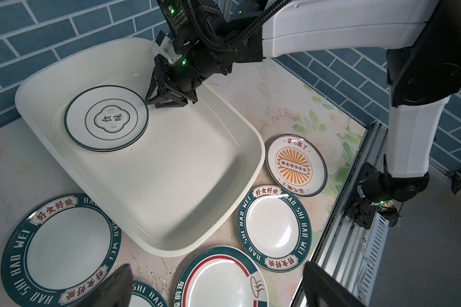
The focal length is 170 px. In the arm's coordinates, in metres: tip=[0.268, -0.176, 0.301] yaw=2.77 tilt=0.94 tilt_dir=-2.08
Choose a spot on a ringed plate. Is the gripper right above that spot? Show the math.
Ringed plate: pixel (222, 282)
Going straight down, the gripper lands at: (189, 265)
Offset right in the picture ~ 0.068 m
Offset up in the picture ~ -0.031 m
Picture right, in the arm's axes = (cos(yaw), sin(yaw)) = (cos(2.77), sin(2.77)) = (-0.932, 0.363)
Picture up, in the arm's axes = (-sin(yaw), cos(yaw)) = (-0.363, -0.932)
Move = offset right * picture right + offset up * picture up = 0.068 * (-0.932, 0.363) + (-0.031) * (-0.363, -0.932) = (-0.052, 0.054) m
New position = tip + move = (0.268, -0.176) + (-0.052, 0.054) = (0.216, -0.122) m
Distance to move = sqrt((-0.052)**2 + 0.054**2) = 0.075 m
Lined up (within 0.02 m)? 0.075 >= 0.02, so no
